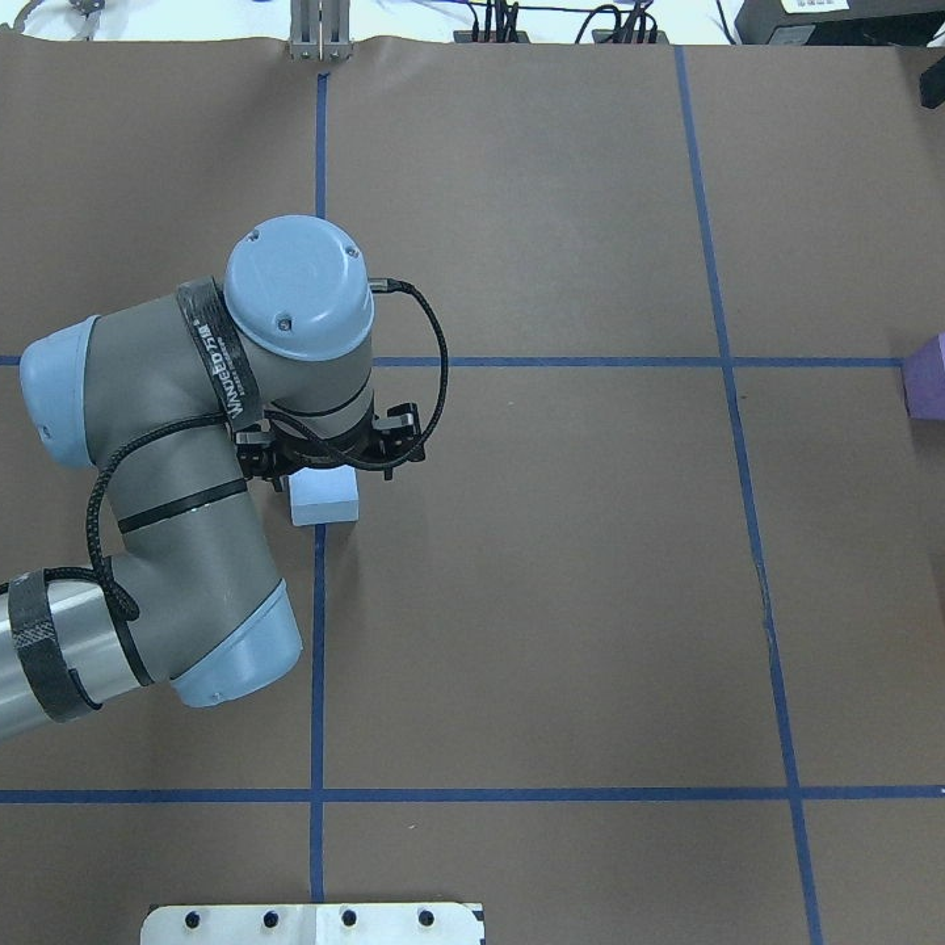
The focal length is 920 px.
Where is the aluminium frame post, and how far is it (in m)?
(319, 29), 0.992 m
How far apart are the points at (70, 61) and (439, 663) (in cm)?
77.2
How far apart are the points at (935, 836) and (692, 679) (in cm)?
22.5
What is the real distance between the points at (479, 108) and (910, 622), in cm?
67.1
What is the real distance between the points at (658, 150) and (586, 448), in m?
0.368
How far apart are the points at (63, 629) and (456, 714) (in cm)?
41.2
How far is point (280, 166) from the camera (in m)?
0.981
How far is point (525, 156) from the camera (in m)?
0.989
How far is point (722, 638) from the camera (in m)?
0.805
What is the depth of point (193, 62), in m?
1.027
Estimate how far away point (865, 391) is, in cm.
89.3
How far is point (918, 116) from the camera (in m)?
1.018
